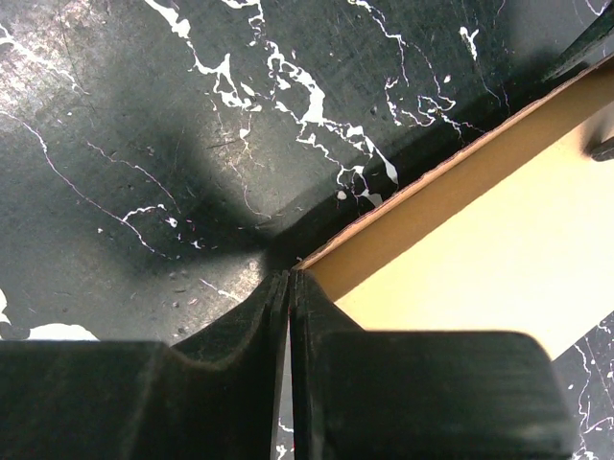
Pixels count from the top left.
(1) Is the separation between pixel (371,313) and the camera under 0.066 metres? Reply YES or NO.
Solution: NO
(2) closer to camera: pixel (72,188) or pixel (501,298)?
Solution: pixel (72,188)
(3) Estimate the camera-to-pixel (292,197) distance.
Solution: 0.162 metres
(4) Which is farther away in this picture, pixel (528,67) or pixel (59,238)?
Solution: pixel (528,67)
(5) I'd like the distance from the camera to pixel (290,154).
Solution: 0.156 metres
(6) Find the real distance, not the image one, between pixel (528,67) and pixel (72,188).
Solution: 0.211 metres
